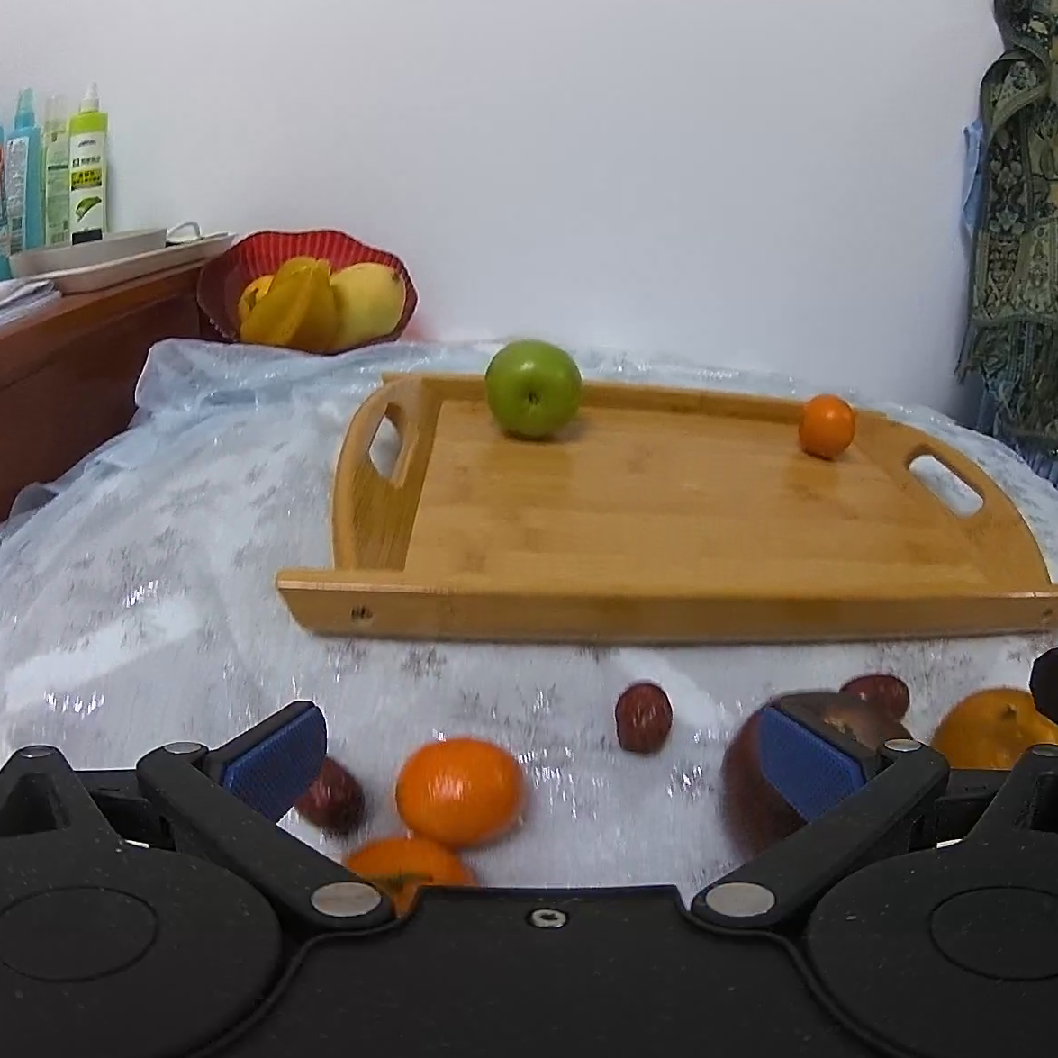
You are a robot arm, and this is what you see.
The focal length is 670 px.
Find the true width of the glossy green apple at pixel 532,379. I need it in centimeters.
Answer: about 5.5 centimeters
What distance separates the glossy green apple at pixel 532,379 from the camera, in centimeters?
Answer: about 37.6 centimeters
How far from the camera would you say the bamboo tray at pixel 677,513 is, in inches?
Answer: about 13.3 inches
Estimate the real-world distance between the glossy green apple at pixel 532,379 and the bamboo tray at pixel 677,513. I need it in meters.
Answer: about 0.115 meters
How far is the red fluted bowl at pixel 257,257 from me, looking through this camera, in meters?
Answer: about 0.622 meters
